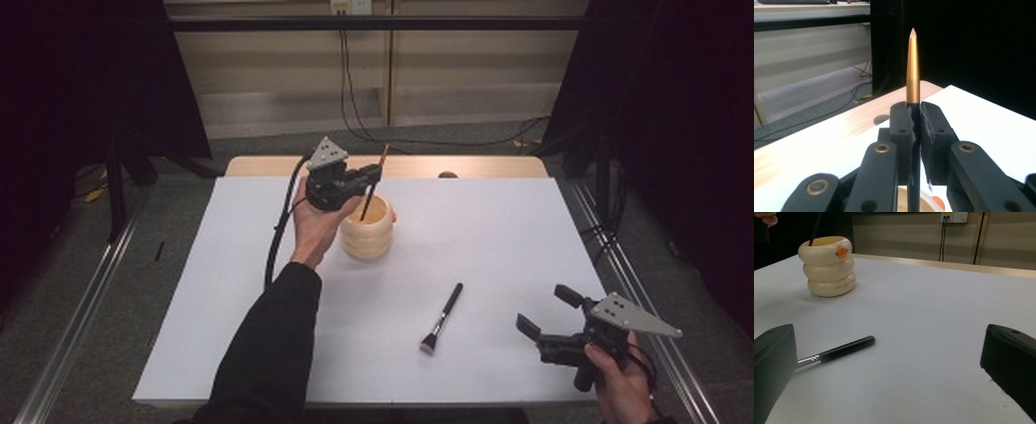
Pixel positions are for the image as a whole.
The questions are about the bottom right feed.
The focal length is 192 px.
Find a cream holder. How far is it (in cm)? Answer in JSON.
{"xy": [828, 266], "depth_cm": 34.6}
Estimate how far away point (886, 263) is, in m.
0.516
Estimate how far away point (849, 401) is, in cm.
18.9
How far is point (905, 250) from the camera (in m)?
1.598
